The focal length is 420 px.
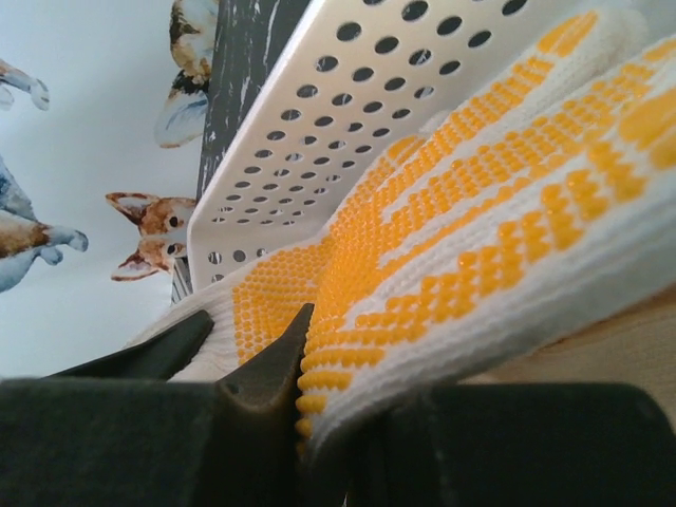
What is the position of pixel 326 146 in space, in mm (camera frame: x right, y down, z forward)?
(-6, -53, 196)

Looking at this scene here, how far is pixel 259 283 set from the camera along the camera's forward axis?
177 millimetres

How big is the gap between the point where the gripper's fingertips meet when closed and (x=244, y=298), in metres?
0.045

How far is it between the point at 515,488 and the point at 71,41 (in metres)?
0.568

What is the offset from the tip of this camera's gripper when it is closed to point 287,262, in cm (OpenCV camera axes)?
(-2.0, -1.8, 3.1)

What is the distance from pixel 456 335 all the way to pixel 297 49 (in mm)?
115

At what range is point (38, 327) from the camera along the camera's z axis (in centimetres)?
59.2

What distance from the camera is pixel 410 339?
68 mm

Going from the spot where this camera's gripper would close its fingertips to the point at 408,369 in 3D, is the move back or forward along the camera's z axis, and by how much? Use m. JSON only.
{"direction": "back", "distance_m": 0.083}

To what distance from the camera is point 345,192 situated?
0.247 metres

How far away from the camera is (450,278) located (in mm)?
72

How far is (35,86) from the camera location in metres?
0.445

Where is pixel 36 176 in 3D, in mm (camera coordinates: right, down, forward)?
(-362, -97, 491)

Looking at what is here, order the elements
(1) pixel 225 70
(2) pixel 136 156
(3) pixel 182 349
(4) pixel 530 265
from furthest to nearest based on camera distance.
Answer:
1. (2) pixel 136 156
2. (1) pixel 225 70
3. (3) pixel 182 349
4. (4) pixel 530 265

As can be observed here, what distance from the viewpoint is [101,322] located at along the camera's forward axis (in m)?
0.641

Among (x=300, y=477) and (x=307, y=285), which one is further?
(x=307, y=285)

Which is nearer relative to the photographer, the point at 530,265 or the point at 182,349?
the point at 530,265

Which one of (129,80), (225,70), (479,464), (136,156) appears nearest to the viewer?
(479,464)

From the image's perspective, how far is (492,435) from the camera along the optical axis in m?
0.031

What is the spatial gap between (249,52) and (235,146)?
23.6 cm

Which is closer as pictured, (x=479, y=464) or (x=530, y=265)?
(x=479, y=464)

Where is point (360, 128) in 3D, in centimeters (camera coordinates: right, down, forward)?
(1.0, -5.9, 18.8)

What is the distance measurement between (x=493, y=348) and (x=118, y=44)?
1.803 feet

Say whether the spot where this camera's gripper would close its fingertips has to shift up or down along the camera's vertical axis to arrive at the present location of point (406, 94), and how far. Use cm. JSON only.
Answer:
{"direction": "up", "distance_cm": 8.7}

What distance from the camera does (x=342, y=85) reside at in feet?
0.520

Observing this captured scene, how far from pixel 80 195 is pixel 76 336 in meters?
0.237

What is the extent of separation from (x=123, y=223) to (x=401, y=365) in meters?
0.601
